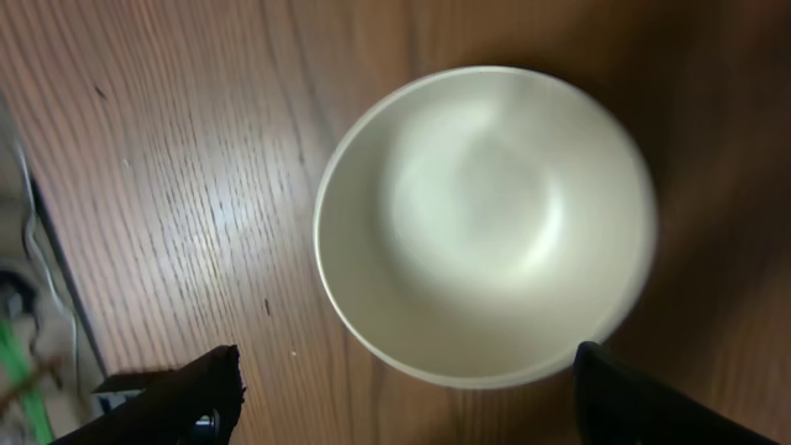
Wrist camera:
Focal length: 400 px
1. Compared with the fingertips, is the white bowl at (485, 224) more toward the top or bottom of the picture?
top
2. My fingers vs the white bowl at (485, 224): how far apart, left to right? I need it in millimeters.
right by 58 millimeters
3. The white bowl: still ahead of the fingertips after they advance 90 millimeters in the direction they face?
yes
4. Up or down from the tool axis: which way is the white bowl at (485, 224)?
down
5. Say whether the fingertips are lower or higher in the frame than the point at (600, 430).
higher
